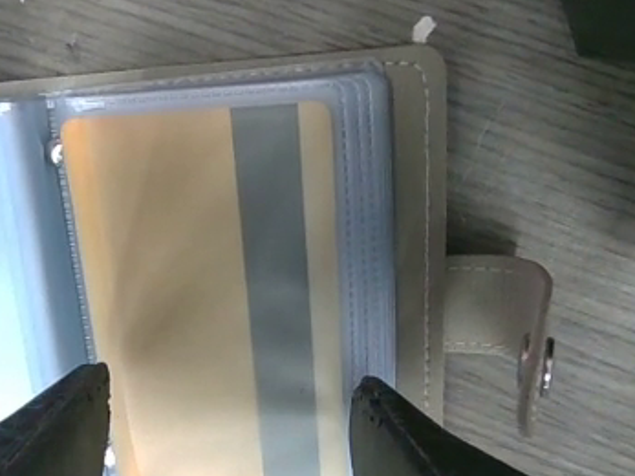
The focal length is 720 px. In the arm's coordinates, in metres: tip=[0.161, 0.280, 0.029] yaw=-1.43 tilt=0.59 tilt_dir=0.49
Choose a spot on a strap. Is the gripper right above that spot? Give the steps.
Strap: at (498, 295)
Going straight down, the gripper lands at: (230, 383)
Gap right in the picture ≈ 0.053 m
Gap up in the picture ≈ 0.021 m
Picture right, in the arm's axes = (cos(yaw), sin(yaw)) = (cos(-1.43), sin(-1.43)) = (0.140, -0.990)
Picture up, in the arm's axes = (-sin(yaw), cos(yaw)) = (0.990, 0.140)
Move = gap right × picture right + gap up × picture up = 0.053 × (0.140, -0.990) + 0.021 × (0.990, 0.140) = (0.028, -0.050) m
Target = tip + move = (0.161, 0.280) + (0.028, -0.050) = (0.189, 0.230) m
Distance to move = √(0.028² + (-0.050)²) = 0.057 m
Lined up (within 0.02 m)? 0.057 ≥ 0.02, so no
